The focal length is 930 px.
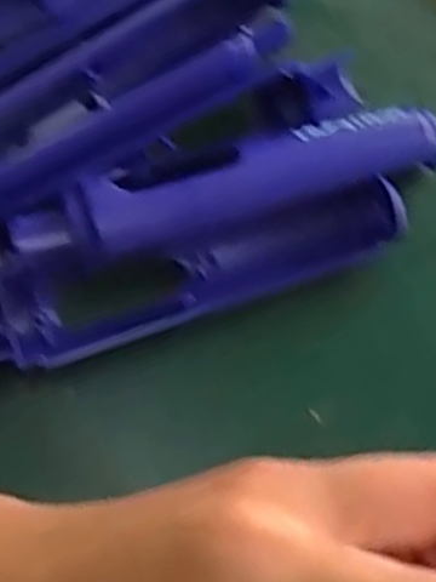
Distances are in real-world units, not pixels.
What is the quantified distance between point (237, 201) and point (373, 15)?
124 millimetres

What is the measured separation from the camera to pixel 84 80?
35.3 centimetres

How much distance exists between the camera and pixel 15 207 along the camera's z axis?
34.8 centimetres

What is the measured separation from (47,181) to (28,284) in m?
0.04

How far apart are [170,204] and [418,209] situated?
0.10 meters

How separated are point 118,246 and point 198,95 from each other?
68 millimetres

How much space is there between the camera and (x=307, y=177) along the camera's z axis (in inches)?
13.98

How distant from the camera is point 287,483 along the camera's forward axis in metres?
0.23

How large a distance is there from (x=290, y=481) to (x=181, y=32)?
0.684 ft

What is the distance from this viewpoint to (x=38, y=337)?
356 millimetres

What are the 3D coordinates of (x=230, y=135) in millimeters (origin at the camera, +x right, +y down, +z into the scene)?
(5, -62, 362)

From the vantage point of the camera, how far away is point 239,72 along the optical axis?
1.195ft

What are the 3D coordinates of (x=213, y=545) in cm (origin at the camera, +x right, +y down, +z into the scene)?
(-0.1, 5.4, 20.6)

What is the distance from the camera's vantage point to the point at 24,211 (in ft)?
1.14

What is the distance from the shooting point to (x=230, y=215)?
35.3cm

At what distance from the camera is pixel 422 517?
22.3 cm

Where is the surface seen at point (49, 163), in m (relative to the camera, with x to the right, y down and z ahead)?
(-0.064, -0.049, 0.352)
